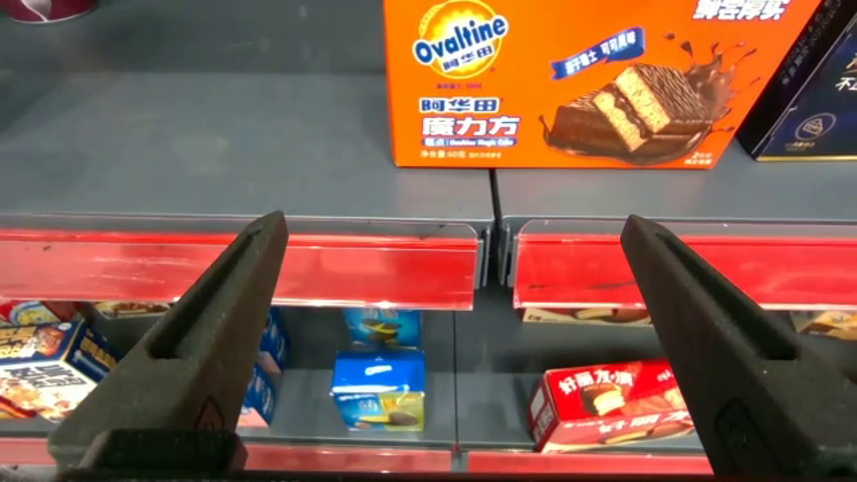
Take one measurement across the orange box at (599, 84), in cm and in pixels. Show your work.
Actual span ~ 17.1 cm
Edge pixels: (387, 84), (766, 84)
Span in the image = 766 - 387 = 379 px
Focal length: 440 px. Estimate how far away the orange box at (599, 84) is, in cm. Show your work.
Distance = focal length * actual span / span in the image = 440 * 17.1 / 379 = 19.9 cm
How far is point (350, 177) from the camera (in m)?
0.235
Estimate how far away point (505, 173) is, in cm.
23.4
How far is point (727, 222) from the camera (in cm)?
21.1
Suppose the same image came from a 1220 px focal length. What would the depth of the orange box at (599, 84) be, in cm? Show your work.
Distance = focal length * actual span / span in the image = 1220 * 17.1 / 379 = 55.0 cm
